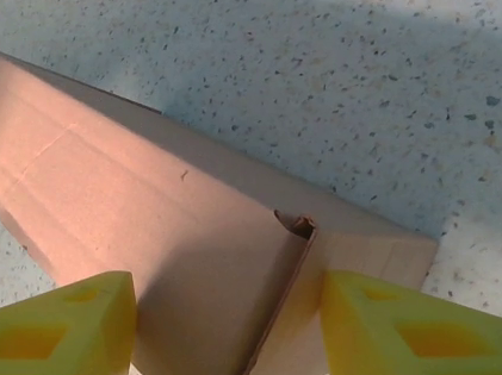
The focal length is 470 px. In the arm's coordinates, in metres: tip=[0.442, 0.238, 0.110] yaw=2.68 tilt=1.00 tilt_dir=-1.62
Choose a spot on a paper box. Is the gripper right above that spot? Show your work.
Paper box: pixel (103, 185)
Going straight down, the gripper lands at: (226, 294)
Gap right in the image ≈ -0.032 m
Gap up in the image ≈ 0.026 m
Image right, in the arm's axes = (cos(yaw), sin(yaw)) = (cos(2.68), sin(2.68)) = (-0.895, 0.445)
Image up, in the arm's axes = (-sin(yaw), cos(yaw)) = (-0.445, -0.895)
Move = gap right × image right + gap up × image up = -0.032 × (-0.895, 0.445) + 0.026 × (-0.445, -0.895) = (0.017, -0.038) m
Goal = tip + move = (0.442, 0.238) + (0.017, -0.038) = (0.459, 0.200) m
Distance to move = √(0.017² + (-0.038)²) = 0.042 m
Lined up (within 0.02 m)? 0.042 ≥ 0.02, so no
